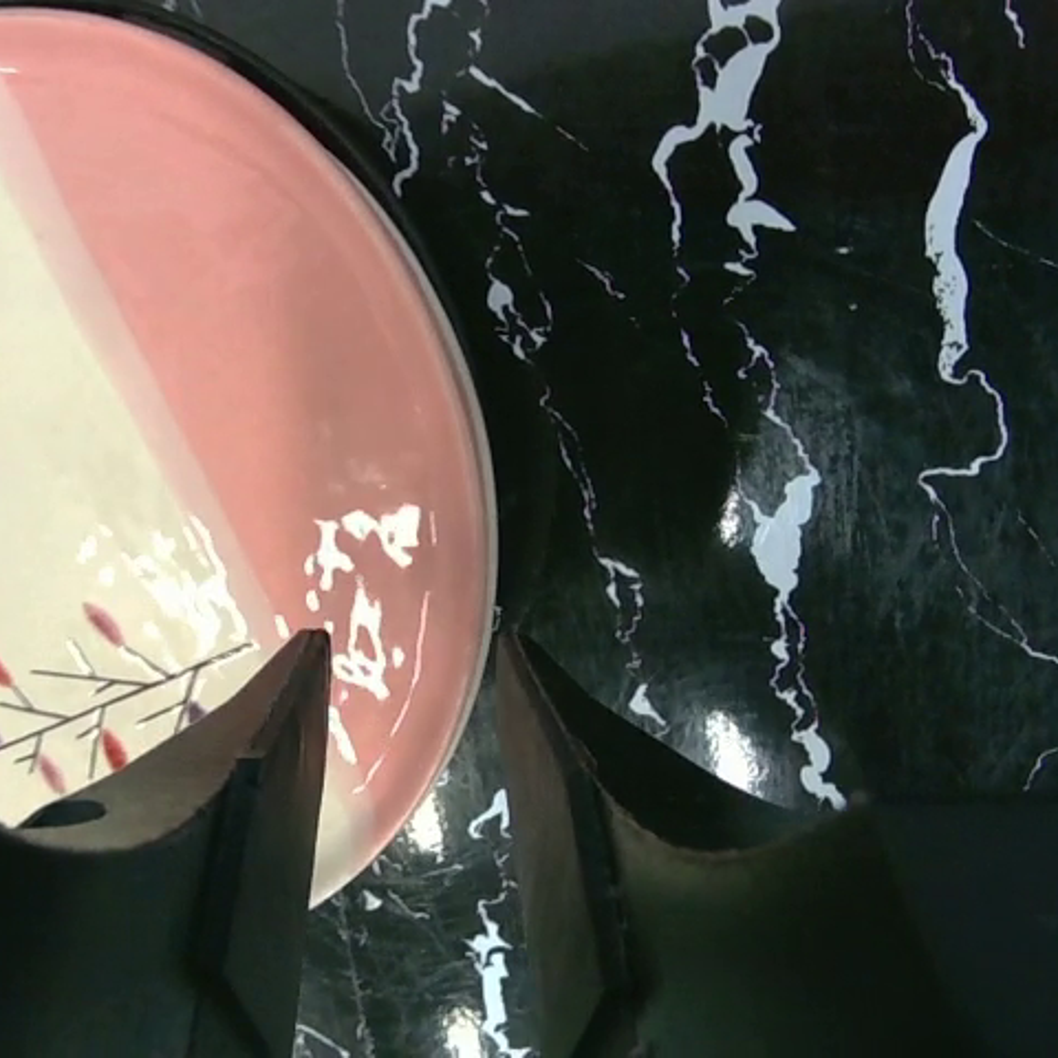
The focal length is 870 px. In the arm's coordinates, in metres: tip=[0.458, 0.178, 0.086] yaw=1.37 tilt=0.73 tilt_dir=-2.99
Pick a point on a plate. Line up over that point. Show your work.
Plate: pixel (91, 402)
Where the gripper would land: (439, 621)
Error right in the image ≈ -0.074 m
Error up in the image ≈ 0.041 m
Image right, in the arm's axes = (cos(yaw), sin(yaw)) = (cos(1.37), sin(1.37)) = (0.199, 0.980)
Image up, in the arm's axes = (-sin(yaw), cos(yaw)) = (-0.980, 0.199)
Move = error right * image right + error up * image up = -0.074 * (0.199, 0.980) + 0.041 * (-0.980, 0.199) = (-0.055, -0.064) m
Target = tip + move = (0.458, 0.178) + (-0.055, -0.064) = (0.403, 0.114) m
Length of the move = sqrt((-0.055)^2 + (-0.064)^2) = 0.084 m
Lined up to begin with (within 0.02 m)? 0.084 >= 0.02, so no
